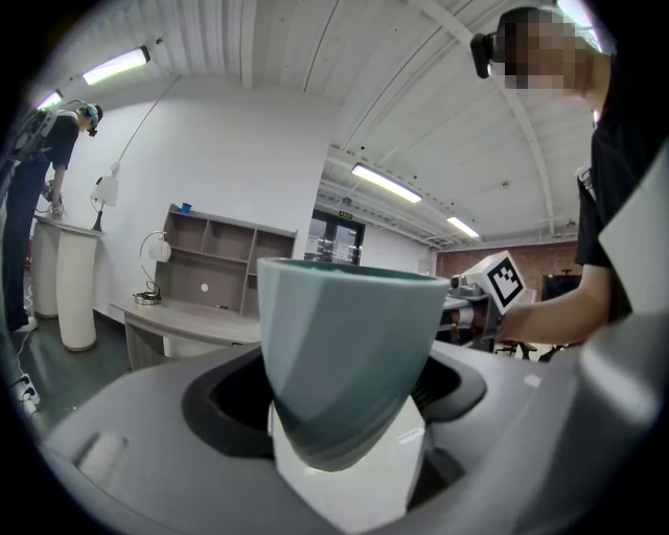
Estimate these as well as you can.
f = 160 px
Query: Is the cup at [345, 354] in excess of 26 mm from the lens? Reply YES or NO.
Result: YES
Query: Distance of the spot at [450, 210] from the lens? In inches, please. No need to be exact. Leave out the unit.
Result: 113
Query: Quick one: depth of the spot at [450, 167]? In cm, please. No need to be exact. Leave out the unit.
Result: 178
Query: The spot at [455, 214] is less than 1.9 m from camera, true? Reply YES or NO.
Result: NO
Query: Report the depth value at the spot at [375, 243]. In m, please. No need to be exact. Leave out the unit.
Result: 4.10
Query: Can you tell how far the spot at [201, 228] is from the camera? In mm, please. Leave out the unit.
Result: 868
